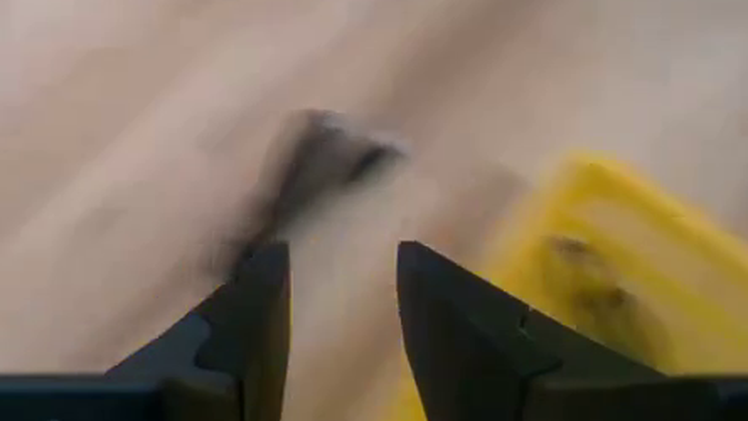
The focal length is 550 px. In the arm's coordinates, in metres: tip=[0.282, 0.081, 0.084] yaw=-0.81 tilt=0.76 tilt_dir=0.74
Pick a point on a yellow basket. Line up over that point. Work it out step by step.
Yellow basket: pixel (710, 312)
Going straight down, the gripper lands at: (322, 334)
Gap right in the picture: about 0.117 m
Gap up in the picture: about 0.001 m
Picture right, in the arm's axes = (cos(yaw), sin(yaw)) = (cos(-0.81), sin(-0.81)) = (0.689, -0.724)
Picture up, in the arm's axes = (-sin(yaw), cos(yaw)) = (0.724, 0.689)
Move = gap right * picture right + gap up * picture up = 0.117 * (0.689, -0.724) + 0.001 * (0.724, 0.689) = (0.081, -0.084) m
Goal = tip + move = (0.282, 0.081) + (0.081, -0.084) = (0.363, -0.003) m
Distance to move = sqrt(0.081^2 + (-0.084)^2) = 0.117 m
Lined up before the move (within 0.02 m)? 0.117 >= 0.02, so no
